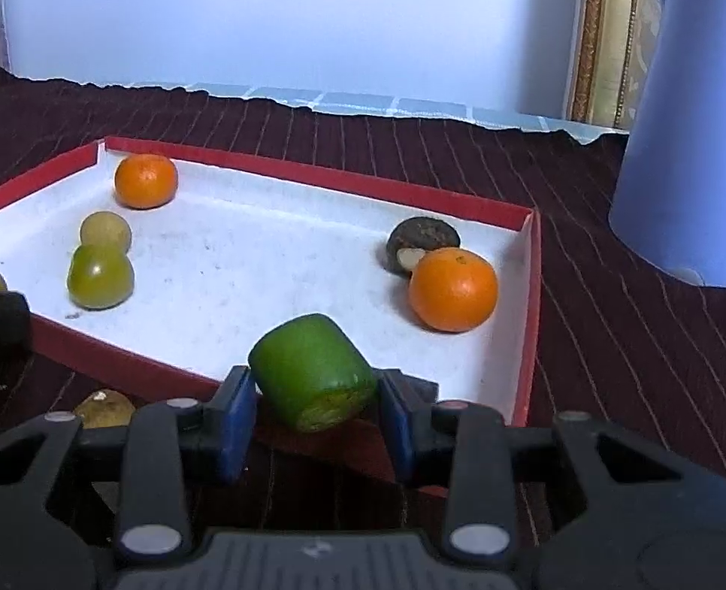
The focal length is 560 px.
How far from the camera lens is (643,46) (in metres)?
0.632

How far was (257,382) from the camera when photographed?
141mm

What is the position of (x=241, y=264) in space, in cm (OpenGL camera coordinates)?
(-6.7, 1.6, -30.7)

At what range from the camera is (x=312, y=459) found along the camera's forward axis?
20.0 cm

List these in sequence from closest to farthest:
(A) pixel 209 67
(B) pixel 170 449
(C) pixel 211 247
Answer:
(B) pixel 170 449 → (C) pixel 211 247 → (A) pixel 209 67

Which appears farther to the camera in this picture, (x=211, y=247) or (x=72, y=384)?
(x=211, y=247)

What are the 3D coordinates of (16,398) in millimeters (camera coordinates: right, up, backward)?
(-148, -48, -206)

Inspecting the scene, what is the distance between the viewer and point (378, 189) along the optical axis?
1.107 feet

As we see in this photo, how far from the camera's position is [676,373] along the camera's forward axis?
0.249 metres

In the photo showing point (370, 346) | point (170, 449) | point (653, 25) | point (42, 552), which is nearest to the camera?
point (42, 552)

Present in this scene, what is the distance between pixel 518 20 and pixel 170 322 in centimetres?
73.8

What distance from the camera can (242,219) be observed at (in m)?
0.350

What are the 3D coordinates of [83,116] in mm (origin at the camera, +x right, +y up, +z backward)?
(-305, 193, -537)

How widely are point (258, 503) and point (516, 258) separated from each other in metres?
0.206

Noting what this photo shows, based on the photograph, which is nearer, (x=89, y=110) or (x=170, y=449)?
(x=170, y=449)

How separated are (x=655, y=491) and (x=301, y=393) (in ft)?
0.281

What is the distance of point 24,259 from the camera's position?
294 mm

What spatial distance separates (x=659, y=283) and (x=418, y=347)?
6.76 inches

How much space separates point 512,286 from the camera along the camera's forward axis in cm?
29.5

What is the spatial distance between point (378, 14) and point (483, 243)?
64.2cm

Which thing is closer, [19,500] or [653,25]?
[19,500]

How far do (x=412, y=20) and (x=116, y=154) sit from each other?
0.600 m

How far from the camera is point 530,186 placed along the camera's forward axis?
0.438 metres
